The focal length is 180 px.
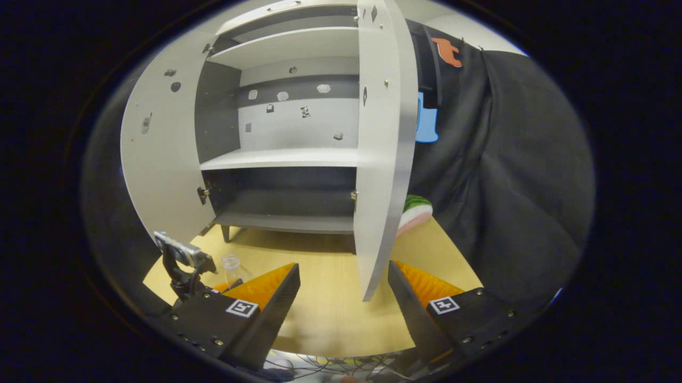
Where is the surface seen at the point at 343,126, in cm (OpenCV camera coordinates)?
(0.6, -27.6, 55.3)

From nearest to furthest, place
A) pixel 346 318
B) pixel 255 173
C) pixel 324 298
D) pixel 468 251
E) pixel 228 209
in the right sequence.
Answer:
pixel 346 318
pixel 324 298
pixel 228 209
pixel 255 173
pixel 468 251

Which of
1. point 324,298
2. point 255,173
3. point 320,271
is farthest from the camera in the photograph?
point 255,173

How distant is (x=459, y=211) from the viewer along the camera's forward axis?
0.778m

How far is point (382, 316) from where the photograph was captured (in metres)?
0.292

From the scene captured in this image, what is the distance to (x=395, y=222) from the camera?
15.4 centimetres

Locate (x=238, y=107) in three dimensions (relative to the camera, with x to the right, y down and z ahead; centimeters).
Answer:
(-41.3, -40.4, 49.8)

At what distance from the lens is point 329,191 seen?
25.09 inches

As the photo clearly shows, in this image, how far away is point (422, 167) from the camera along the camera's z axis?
2.272 feet

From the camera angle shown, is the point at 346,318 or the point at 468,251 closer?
the point at 346,318

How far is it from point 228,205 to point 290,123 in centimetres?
42.2

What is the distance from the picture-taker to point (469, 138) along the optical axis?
1.931 feet

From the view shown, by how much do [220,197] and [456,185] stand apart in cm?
103.9

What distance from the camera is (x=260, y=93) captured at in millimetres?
484

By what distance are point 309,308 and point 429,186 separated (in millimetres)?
738

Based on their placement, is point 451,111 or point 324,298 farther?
point 451,111

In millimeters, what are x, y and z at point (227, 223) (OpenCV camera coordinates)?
(-387, 108, 472)

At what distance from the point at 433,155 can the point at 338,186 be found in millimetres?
455

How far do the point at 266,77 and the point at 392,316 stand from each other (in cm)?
96.3

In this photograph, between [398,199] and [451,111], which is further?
[451,111]

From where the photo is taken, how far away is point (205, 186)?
1.313 ft

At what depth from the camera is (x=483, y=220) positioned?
677 millimetres

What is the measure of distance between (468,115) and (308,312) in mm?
1028
